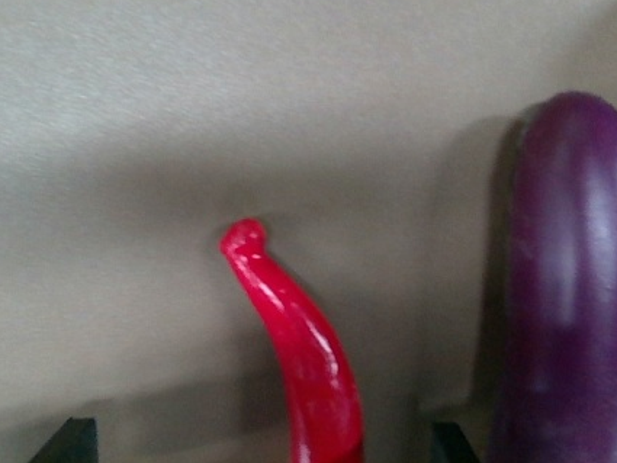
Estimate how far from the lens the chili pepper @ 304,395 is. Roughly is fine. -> Maybe 6 in.
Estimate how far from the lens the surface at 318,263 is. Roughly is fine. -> Maybe 6 in.
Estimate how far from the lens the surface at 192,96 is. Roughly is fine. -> Maybe 6 in.
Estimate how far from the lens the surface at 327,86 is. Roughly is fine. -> Maybe 6 in.
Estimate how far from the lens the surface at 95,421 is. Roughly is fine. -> Maybe 6 in.
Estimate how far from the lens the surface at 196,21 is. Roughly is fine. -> Maybe 6 in.
